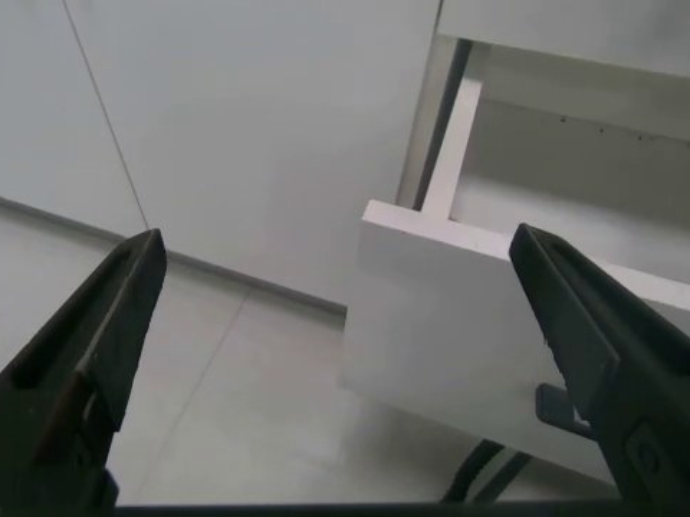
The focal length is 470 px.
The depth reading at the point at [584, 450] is 14.6 inches.
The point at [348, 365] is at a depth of 15.1 inches.
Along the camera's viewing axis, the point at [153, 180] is 25.3 inches out.
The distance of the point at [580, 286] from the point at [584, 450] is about 12.9 inches.
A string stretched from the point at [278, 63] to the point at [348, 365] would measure 11.9 inches.
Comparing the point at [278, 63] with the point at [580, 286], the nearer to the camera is the point at [580, 286].
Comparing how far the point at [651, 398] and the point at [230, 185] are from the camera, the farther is the point at [230, 185].
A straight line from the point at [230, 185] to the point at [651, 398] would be 22.7 inches long.
